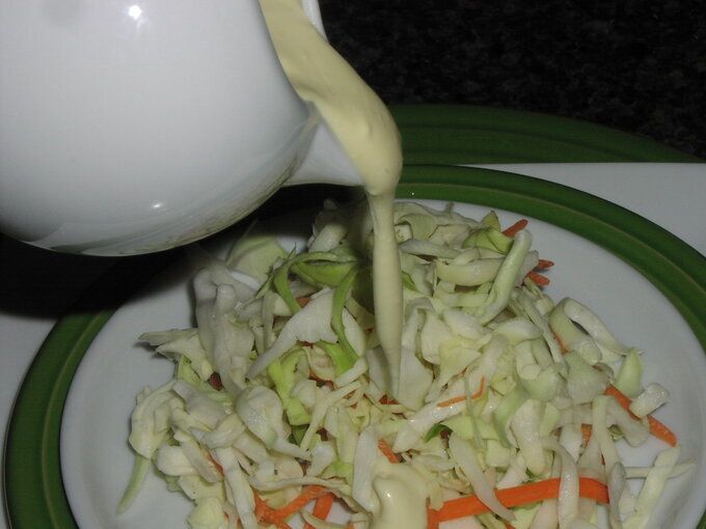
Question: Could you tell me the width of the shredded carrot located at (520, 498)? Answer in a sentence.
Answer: The shredded carrot located at (520, 498) is approximately 0.5 cm in width.

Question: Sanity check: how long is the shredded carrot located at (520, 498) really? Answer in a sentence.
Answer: Tip to tip, the shredded carrot located at (520, 498) measures about 4.8 cm.

